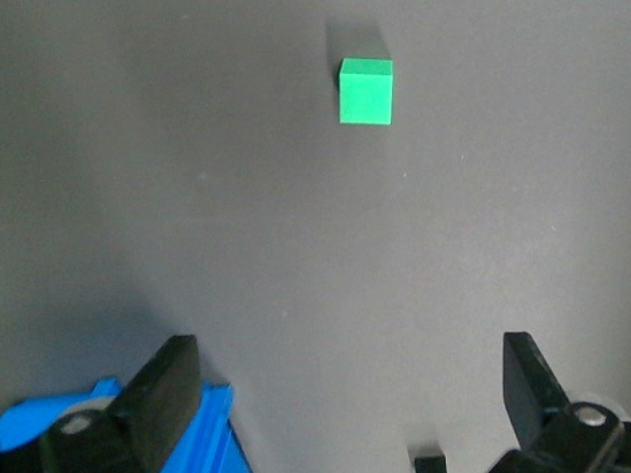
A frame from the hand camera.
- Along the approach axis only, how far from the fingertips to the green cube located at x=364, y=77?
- Around 0.185 meters forward.
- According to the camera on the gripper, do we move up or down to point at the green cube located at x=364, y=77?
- In the picture, up.
